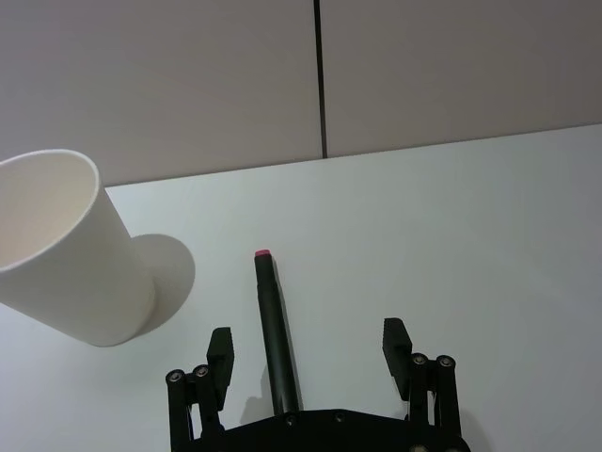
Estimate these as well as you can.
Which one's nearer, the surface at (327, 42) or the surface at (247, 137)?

surface at (327, 42)

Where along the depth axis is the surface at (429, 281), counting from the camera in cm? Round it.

26

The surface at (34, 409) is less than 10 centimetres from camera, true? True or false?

false

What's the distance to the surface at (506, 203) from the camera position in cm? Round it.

29

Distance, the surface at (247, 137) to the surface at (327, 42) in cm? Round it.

10

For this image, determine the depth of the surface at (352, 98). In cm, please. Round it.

30

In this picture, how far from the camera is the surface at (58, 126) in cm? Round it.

29

